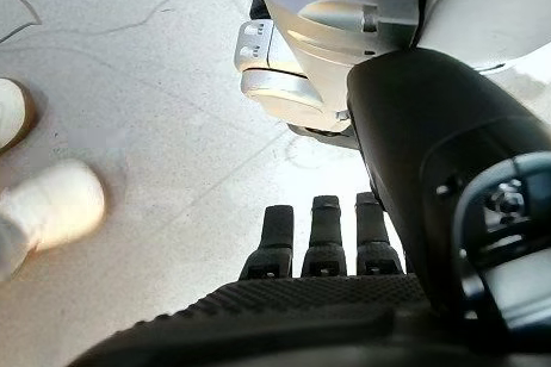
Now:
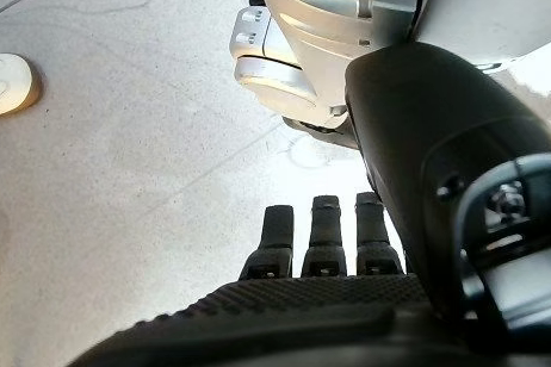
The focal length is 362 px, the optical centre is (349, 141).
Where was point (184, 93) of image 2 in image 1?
[189, 107]
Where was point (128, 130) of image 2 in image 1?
[136, 148]
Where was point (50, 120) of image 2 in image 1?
[59, 144]
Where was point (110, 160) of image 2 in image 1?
[121, 178]
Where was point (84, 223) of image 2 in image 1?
[100, 242]
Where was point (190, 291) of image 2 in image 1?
hidden
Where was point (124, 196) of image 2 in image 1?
[137, 212]
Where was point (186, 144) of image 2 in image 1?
[195, 158]
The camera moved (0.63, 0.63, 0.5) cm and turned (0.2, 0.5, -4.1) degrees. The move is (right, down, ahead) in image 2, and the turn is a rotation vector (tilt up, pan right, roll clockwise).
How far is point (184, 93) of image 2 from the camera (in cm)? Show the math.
Same point in image 1: (189, 107)
Lens distortion: small
Corrected for the turn = (189, 107) rotated by (-0.2, -0.5, 4.1) degrees = (188, 97)
Shift in x = 188 - 184 = 4 px, too small to triangulate
Depth by eye: about 73.1 cm
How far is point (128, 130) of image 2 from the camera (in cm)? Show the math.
Same point in image 1: (136, 148)
Lens distortion: small
Corrected for the turn = (136, 148) rotated by (-0.2, -0.5, 4.1) degrees = (132, 134)
Shift in x = 132 - 128 = 4 px, too small to triangulate
Depth by eye: about 72.1 cm
